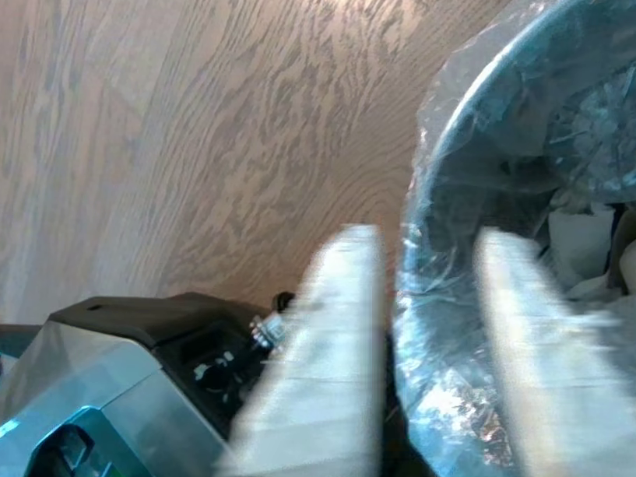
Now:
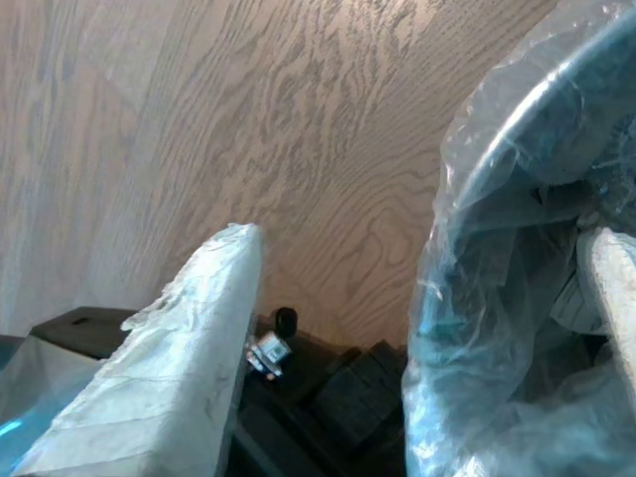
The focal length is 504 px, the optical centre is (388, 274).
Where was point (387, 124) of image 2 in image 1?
[378, 123]
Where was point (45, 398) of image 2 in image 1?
[67, 378]
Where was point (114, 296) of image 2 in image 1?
[119, 293]
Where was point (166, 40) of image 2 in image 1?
[169, 48]
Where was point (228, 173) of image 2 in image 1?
[229, 173]
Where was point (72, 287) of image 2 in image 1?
[77, 287]
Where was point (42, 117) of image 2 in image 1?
[49, 124]
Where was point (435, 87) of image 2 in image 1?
[422, 87]
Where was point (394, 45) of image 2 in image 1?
[383, 49]
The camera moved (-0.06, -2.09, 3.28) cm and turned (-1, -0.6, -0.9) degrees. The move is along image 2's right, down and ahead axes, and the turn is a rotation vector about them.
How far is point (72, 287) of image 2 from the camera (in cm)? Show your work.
Match in image 1: (77, 287)
Lens distortion: small
Corrected for the turn = (77, 287) rotated by (1, 0.6, 0.9) degrees = (84, 273)
Shift in y = 273 - 287 = -14 px
Pixels from centre = 273 - 274 = -1 px
Depth = (focal length * move down - pixels from centre * move ahead) / shift = (504 * (-2.09) - (-1) * 3.28) / (-14) = (-1053.36 - (-3.28)) / (-14) = -1050.08 / (-14) = 75.0 cm
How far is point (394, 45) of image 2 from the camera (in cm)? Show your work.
Match in image 1: (383, 49)
Lens distortion: small
Corrected for the turn = (383, 49) rotated by (1, 0.6, 0.9) degrees = (392, 38)
Shift in y = 38 - 45 = -7 px, too small to triangulate
Estimated depth ~ 43.0 cm
